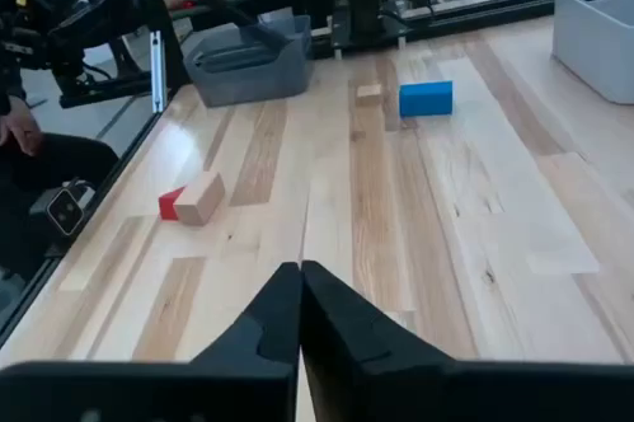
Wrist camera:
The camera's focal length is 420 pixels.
Tallying items from right to left across the image, does the small blue block located at (424, 98) get tallied before the red block located at (168, 200)?
yes

If the picture were mirrored top-to-bottom, would the small blue block located at (424, 98) then sit nearer the bottom edge than the red block located at (168, 200)?
yes

If a robot asked for the rightmost of the small blue block located at (424, 98) and the red block located at (168, 200) picked the small blue block located at (424, 98), did it make a mistake?
no

